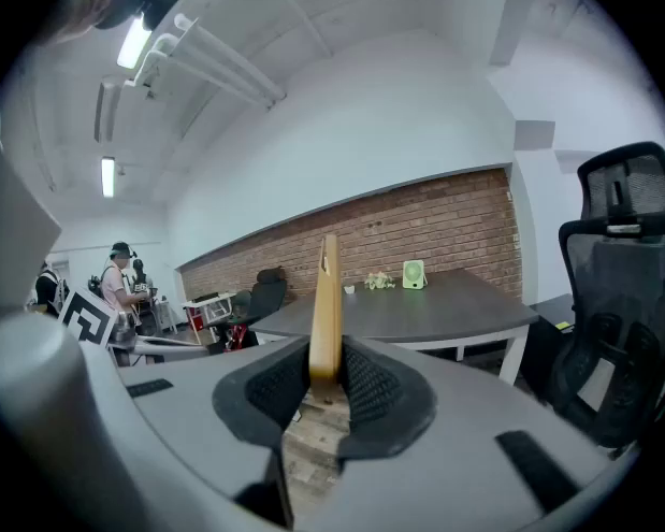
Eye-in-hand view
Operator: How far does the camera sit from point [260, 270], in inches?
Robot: The camera is 73.2 in from point [260, 270].
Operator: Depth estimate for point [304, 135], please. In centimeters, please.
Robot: The depth is 120.1 cm.
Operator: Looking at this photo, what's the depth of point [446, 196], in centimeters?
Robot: The camera is 98.9 cm from point [446, 196].
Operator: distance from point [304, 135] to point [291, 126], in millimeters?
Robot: Around 229 mm, point to point.
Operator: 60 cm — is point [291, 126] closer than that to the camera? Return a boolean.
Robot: false
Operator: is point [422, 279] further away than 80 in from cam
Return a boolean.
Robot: false
